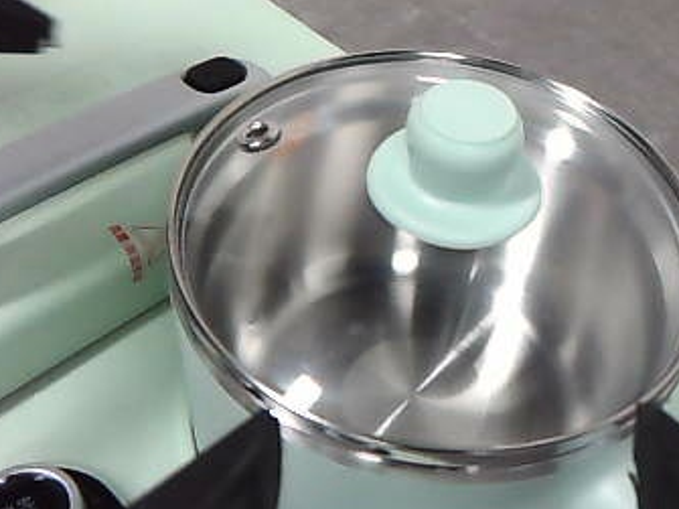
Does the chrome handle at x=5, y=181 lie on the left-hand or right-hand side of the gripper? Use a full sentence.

To line up with the chrome handle at x=5, y=181, the gripper must shift left.

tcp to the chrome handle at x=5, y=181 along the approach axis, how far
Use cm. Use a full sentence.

The fingertips would draw level with the chrome handle at x=5, y=181 after a forward move of 16.1 cm.

